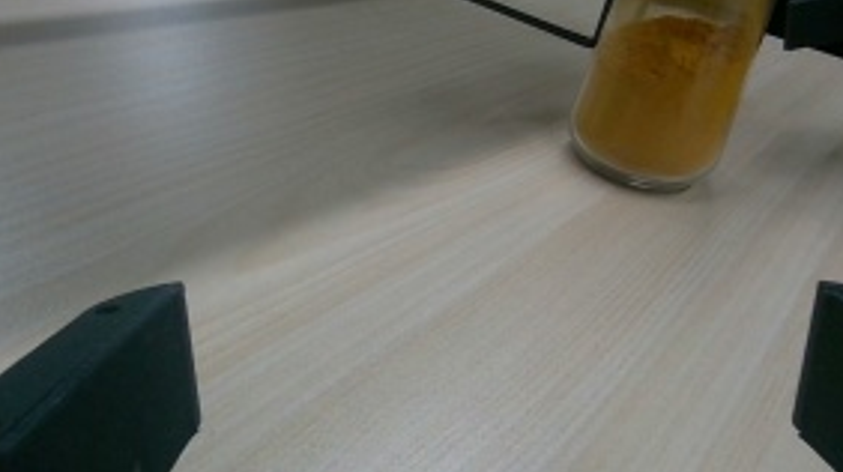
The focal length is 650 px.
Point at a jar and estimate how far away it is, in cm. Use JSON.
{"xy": [683, 31], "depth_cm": 30.3}
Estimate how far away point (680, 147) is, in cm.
33.0
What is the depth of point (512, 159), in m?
0.354
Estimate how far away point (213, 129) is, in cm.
32.4
